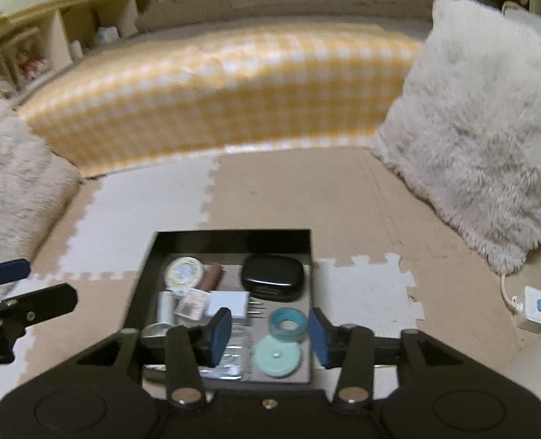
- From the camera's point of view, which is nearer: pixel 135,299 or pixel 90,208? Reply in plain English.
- Between pixel 135,299 and pixel 90,208, the lens is nearest to pixel 135,299.
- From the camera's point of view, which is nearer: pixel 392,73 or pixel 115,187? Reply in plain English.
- Between pixel 392,73 and pixel 115,187, the lens is nearest to pixel 392,73.
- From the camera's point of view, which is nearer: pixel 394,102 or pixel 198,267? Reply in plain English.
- Between pixel 394,102 and pixel 198,267, the lens is nearest to pixel 198,267.
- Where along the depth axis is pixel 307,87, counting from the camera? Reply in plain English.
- Relative to the camera, pixel 307,87 sits at a depth of 0.466 metres.
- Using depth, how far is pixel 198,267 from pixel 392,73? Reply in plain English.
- Between pixel 198,267 and pixel 392,73, the distance is 0.463 metres.
